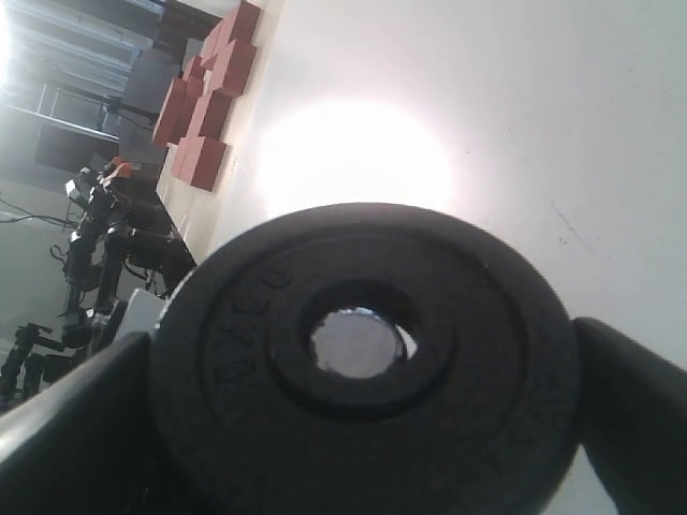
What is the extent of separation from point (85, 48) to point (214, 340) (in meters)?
4.943

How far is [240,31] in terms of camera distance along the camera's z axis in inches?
52.66

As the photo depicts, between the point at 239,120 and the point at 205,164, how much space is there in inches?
5.84

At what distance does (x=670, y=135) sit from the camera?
24.8 cm

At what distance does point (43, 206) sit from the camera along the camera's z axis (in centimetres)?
411.8

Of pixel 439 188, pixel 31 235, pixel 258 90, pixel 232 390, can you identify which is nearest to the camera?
pixel 232 390

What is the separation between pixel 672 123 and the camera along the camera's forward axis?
248 millimetres

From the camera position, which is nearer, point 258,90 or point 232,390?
point 232,390

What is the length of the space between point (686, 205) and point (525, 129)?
0.118m

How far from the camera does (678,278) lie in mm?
229

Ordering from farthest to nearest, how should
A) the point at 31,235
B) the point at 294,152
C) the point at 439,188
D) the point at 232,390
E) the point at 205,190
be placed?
the point at 31,235 → the point at 205,190 → the point at 294,152 → the point at 439,188 → the point at 232,390

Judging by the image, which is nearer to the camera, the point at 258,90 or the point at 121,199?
the point at 258,90

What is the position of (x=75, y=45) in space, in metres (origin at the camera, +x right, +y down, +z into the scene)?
(-2.127, -1.529, 4.273)

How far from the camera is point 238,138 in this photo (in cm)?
113.8

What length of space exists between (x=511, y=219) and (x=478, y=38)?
0.160 m

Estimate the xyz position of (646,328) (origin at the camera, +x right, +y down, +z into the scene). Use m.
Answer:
(0.134, 0.041, 0.236)

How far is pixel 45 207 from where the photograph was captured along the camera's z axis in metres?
4.115

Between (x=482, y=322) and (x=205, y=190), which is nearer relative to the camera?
(x=482, y=322)

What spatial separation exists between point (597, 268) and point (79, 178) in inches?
54.05

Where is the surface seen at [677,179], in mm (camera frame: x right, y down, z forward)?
(150, -26, 240)

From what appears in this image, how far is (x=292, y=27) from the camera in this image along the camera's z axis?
909 millimetres

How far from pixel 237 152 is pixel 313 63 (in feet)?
1.327

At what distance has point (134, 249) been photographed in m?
1.420
